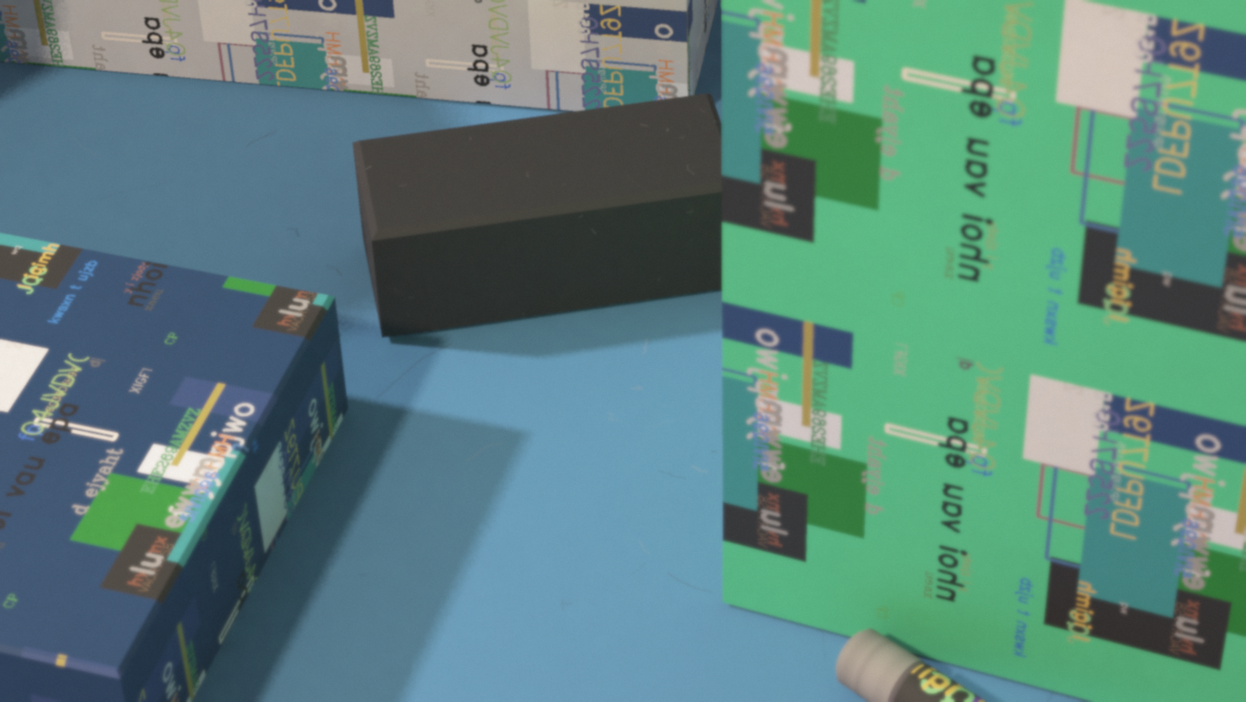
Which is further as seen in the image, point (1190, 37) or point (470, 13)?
point (470, 13)

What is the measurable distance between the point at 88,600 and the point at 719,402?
12.1cm

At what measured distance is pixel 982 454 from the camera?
43.7 cm

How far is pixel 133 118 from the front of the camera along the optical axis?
57.7 centimetres

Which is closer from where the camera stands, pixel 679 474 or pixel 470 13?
pixel 679 474

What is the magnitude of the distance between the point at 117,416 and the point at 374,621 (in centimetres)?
5.2

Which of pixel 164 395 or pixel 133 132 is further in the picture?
pixel 133 132

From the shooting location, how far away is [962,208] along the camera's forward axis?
40.8cm

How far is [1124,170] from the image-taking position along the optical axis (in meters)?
0.39

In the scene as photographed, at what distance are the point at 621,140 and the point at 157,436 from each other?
0.10m

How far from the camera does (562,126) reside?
1.747ft

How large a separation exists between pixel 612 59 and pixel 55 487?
0.15 metres

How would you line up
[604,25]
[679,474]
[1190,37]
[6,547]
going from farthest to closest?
[604,25] > [679,474] > [6,547] > [1190,37]

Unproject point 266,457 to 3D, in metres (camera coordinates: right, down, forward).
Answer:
(-0.057, 0.017, 0.480)

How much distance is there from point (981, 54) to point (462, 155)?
15.6 centimetres

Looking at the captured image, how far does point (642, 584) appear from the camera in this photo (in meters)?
0.48

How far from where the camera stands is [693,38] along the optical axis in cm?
56.8

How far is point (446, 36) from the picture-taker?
22.35 inches

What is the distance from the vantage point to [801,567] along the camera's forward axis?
468 millimetres

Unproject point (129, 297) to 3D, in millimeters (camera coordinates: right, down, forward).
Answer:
(-82, -9, 498)

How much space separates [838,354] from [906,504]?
0.03 m

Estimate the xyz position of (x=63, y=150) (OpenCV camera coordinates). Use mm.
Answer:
(-106, -38, 571)

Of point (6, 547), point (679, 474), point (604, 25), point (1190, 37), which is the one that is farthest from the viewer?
point (604, 25)
